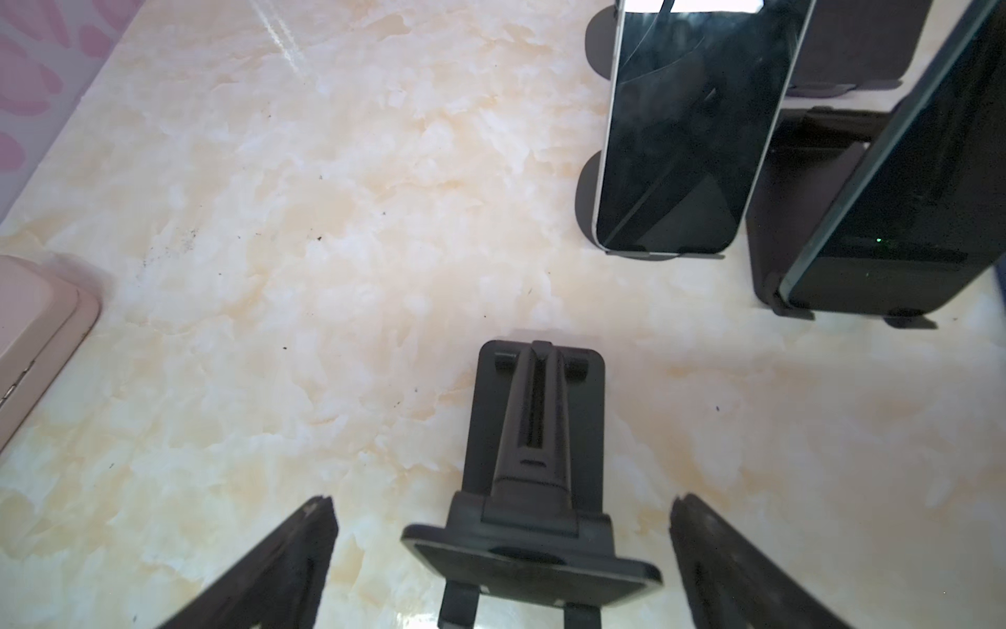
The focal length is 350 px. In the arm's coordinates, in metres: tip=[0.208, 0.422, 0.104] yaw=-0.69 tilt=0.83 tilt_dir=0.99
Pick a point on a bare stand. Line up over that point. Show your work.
Bare stand: at (536, 435)
Spot straight below the gripper: (500, 511)
Offset right in the picture ~ 0.011 m
Offset up in the picture ~ 0.022 m
Picture right, in the arm's axes = (cos(yaw), sin(yaw)) = (cos(-0.69), sin(-0.69)) = (0.771, -0.637)
Picture up, in the arm's axes = (-sin(yaw), cos(yaw)) = (0.637, 0.771)
Move = offset right * picture right + offset up * picture up = 0.011 * (0.771, -0.637) + 0.022 * (0.637, 0.771) = (0.022, 0.010) m
New position = tip + move = (0.208, 0.422) + (0.022, 0.010) = (0.230, 0.432) m
Length of the move = sqrt(0.022**2 + 0.010**2) = 0.024 m
Lined up already (within 0.02 m)? 0.024 >= 0.02, so no
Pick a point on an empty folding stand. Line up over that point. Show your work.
Empty folding stand: at (531, 478)
Spot straight below the gripper: (500, 511)
Offset right in the picture ~ 0.009 m
Offset up in the picture ~ 0.008 m
Picture right, in the arm's axes = (cos(yaw), sin(yaw)) = (cos(-0.69), sin(-0.69)) = (0.771, -0.637)
Picture up, in the arm's axes = (-sin(yaw), cos(yaw)) = (0.637, 0.771)
Move = offset right * picture right + offset up * picture up = 0.009 * (0.771, -0.637) + 0.008 * (0.637, 0.771) = (0.012, 0.000) m
New position = tip + move = (0.208, 0.422) + (0.012, 0.000) = (0.220, 0.422) m
Length of the move = sqrt(0.012**2 + 0.000**2) = 0.012 m
Lined up already (within 0.02 m)? 0.012 < 0.02, so yes
